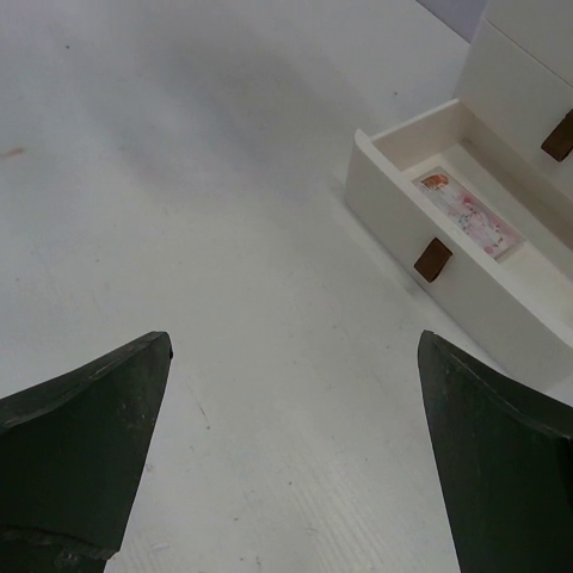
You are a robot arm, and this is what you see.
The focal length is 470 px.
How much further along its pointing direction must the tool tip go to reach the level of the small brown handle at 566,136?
25.1 centimeters.

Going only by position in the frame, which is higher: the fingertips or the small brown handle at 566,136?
In the frame, the small brown handle at 566,136 appears higher than the fingertips.

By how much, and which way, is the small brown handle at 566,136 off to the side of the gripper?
Around 20.7 centimeters to the right.

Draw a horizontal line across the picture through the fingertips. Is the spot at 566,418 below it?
Yes.

